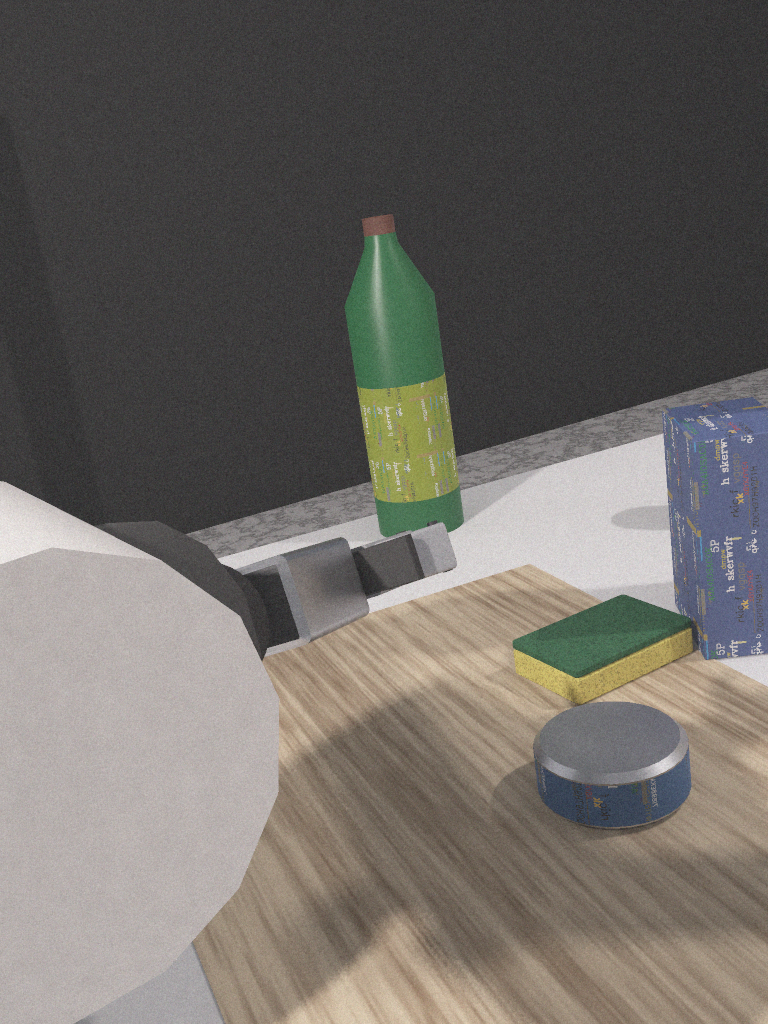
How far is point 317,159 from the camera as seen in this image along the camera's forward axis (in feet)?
11.094

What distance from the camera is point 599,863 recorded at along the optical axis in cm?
54.3

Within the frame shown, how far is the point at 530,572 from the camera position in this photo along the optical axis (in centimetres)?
93.0

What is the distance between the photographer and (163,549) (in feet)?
1.015

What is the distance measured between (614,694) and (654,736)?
0.121 metres

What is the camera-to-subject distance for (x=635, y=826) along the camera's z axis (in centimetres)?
56.1

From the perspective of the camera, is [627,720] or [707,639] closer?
[627,720]

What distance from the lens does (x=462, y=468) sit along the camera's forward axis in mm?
3694

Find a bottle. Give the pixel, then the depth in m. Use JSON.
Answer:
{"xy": [402, 387], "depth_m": 1.011}

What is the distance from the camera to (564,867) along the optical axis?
544 millimetres

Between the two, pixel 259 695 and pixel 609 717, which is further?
pixel 609 717

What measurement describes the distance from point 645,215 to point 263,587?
3951 mm

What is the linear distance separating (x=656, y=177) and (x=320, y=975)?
394.1 cm

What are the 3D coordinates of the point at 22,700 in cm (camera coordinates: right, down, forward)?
(-7.4, 3.9, 21.9)

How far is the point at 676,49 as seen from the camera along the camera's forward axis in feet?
12.851

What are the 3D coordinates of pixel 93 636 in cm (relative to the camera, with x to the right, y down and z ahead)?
(-6.2, 2.6, 22.5)

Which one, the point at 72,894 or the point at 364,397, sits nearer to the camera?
the point at 72,894

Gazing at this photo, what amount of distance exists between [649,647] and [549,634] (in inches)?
2.71

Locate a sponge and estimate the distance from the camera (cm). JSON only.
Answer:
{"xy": [602, 647], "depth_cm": 71.4}
